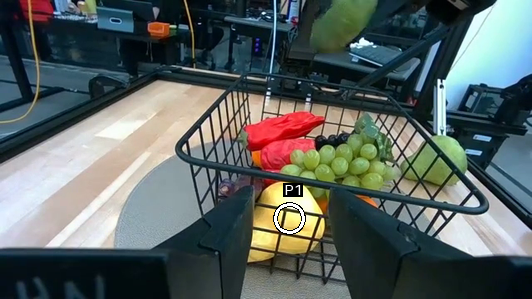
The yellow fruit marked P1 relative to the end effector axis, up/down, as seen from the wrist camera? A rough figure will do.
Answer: down by 8 centimetres
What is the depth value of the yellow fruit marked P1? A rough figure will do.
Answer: around 25 centimetres
